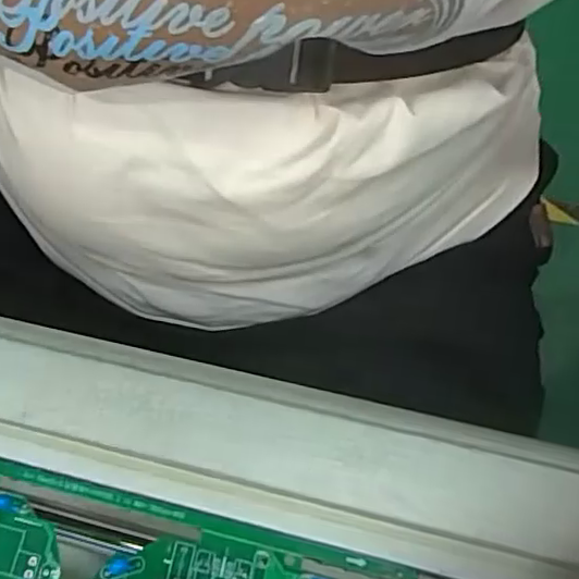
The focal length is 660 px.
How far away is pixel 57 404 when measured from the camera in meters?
0.211

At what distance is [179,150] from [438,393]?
0.230 meters

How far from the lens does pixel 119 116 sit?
0.278m

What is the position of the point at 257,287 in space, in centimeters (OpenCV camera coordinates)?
(-1.8, -0.1, 36.1)

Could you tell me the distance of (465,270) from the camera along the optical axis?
0.425m

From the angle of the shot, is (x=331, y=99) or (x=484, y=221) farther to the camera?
(x=484, y=221)

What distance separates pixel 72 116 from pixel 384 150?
137mm

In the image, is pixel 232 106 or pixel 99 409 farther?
pixel 232 106

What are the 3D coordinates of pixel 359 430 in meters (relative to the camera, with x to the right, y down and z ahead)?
(0.022, 0.046, 0.219)

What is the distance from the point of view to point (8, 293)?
1.331 ft

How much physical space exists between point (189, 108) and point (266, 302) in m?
0.135

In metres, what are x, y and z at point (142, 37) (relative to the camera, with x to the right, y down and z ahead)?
(-0.047, -0.080, 0.206)

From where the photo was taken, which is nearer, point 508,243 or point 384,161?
point 384,161

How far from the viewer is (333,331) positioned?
45.4 cm

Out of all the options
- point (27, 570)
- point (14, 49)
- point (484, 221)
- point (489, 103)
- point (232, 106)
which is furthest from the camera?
point (484, 221)

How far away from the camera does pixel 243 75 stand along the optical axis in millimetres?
277

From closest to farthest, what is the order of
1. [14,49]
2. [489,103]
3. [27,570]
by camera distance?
[27,570] → [14,49] → [489,103]

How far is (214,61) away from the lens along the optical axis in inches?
8.33

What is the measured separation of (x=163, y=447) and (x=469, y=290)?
26.3cm

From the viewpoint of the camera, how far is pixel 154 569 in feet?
0.666

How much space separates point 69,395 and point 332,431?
8.9 cm

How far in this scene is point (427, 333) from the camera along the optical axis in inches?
16.81
